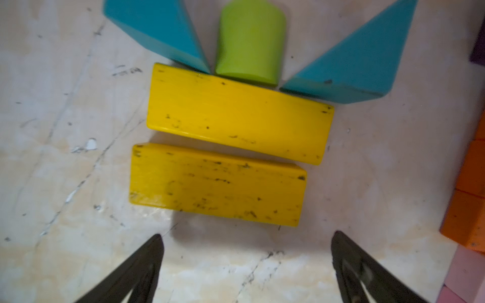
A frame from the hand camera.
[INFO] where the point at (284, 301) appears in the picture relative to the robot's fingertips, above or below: below
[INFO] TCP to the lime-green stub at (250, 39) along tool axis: 2.9 centimeters
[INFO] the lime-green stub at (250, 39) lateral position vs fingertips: right by 0.2 centimeters
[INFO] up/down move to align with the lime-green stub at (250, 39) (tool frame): up by 9.5 centimeters
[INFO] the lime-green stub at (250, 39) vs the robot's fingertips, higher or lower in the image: higher
